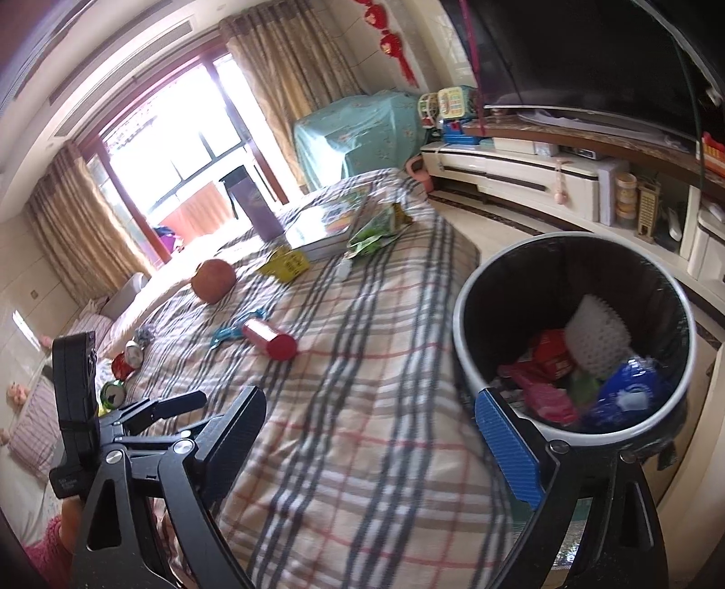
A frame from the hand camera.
### Which is the closer of the two, the surface at <537, 480> or the surface at <265, 238>?
surface at <537, 480>

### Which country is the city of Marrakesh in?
Marrakesh is in Morocco.

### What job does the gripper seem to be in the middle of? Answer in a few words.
Clearing rubbish off the table

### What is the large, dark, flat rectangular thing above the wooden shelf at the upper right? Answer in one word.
Television

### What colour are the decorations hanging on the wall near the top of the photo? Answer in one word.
Red

